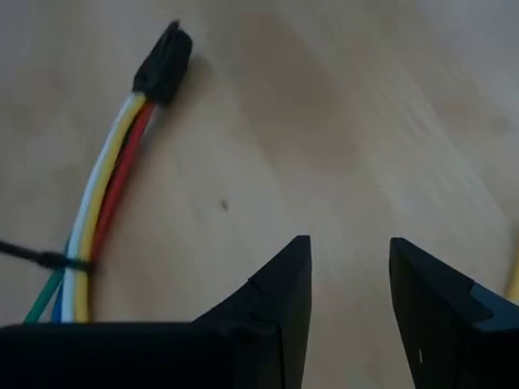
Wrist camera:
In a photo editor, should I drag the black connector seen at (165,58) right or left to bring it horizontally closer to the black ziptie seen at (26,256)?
Left
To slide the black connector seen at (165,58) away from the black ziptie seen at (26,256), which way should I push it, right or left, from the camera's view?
Right
